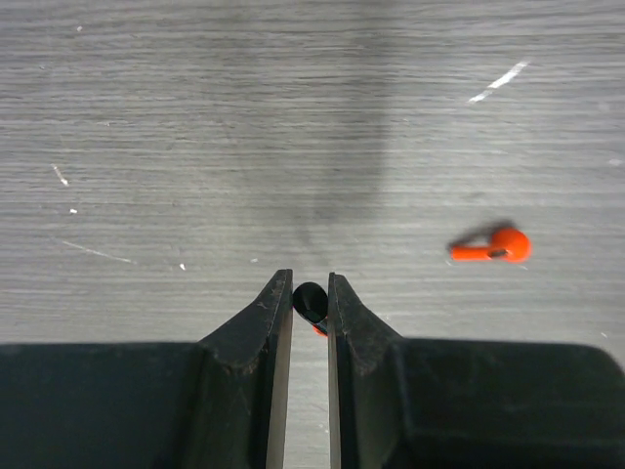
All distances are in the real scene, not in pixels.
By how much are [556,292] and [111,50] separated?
222mm

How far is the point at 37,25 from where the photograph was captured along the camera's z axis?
0.140 metres

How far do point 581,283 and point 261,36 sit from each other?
0.181 m

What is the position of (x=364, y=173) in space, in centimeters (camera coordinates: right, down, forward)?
(2.2, -2.6, 16.1)

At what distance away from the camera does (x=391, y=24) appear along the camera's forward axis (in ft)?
0.440

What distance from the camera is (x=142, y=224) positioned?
179 millimetres

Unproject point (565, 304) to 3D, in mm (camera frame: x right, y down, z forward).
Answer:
(126, 34, 188)

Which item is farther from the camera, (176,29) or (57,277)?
(57,277)

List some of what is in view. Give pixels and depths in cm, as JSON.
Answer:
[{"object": "orange earbud", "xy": [492, 246], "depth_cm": 16.4}, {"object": "black earbud", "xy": [310, 299], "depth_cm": 15.0}]

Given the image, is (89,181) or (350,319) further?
(89,181)

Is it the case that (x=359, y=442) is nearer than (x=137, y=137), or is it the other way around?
(x=359, y=442)

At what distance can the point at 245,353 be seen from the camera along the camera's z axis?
0.072m

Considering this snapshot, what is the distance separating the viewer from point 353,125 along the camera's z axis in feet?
0.498

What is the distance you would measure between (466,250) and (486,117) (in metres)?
0.056

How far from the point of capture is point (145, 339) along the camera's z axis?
8.47 inches

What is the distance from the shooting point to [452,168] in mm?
158

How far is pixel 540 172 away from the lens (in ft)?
0.514

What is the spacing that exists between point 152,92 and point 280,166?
0.189 feet
